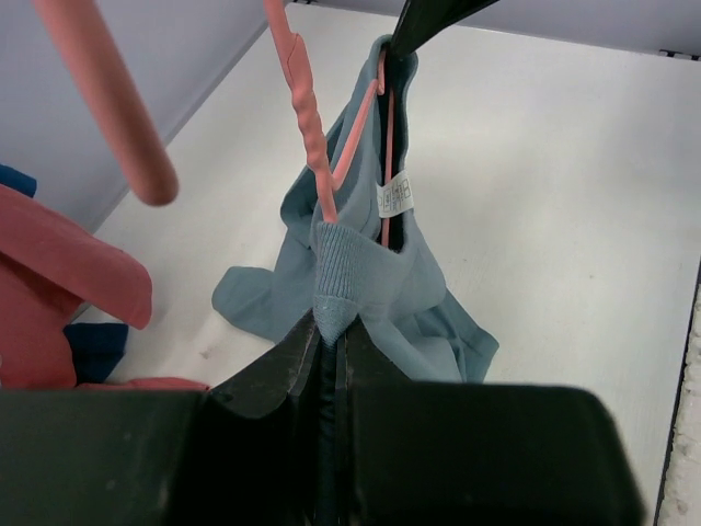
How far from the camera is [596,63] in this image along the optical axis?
59.4 centimetres

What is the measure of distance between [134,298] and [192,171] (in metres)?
0.266

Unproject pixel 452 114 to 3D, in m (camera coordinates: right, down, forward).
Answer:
(0.147, -0.214, 0.589)

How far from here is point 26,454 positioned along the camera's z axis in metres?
0.031

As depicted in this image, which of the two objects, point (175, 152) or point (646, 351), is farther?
point (175, 152)

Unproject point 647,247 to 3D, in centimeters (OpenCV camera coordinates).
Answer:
(32.4, -2.4, 45.5)

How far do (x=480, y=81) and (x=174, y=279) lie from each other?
1.646ft

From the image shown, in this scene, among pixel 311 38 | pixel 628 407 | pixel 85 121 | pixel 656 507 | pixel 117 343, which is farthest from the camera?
pixel 311 38

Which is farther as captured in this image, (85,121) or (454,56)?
(454,56)

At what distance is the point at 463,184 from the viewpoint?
1.743ft

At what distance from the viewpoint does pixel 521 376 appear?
41.4 cm

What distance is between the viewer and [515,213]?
0.500 m

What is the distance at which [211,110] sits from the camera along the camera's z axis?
67.9cm

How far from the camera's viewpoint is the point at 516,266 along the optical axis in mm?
468

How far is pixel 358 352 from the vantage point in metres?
0.102

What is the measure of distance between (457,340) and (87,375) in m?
0.397

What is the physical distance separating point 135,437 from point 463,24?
810mm

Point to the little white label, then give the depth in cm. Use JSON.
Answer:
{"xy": [395, 197], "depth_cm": 22.4}

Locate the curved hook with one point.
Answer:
(305, 121)
